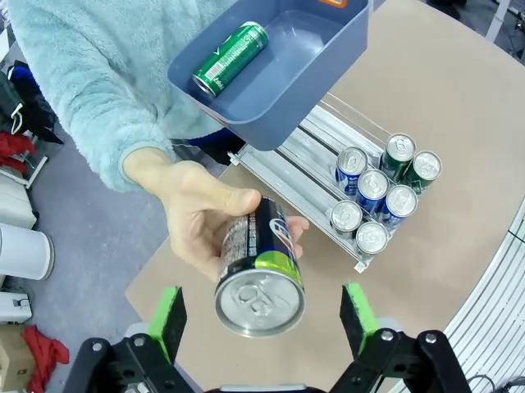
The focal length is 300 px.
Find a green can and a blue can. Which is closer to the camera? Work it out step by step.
Green can: pixel (239, 49), depth ≈ 41.4 cm
Blue can: pixel (353, 160), depth ≈ 47.3 cm
Compare the depths: 41.4 < 47.3
Closer: green can
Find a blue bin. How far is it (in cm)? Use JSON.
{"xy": [317, 36], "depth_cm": 42.9}
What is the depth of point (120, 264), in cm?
170.6
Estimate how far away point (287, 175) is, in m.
0.638
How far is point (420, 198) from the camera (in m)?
0.556
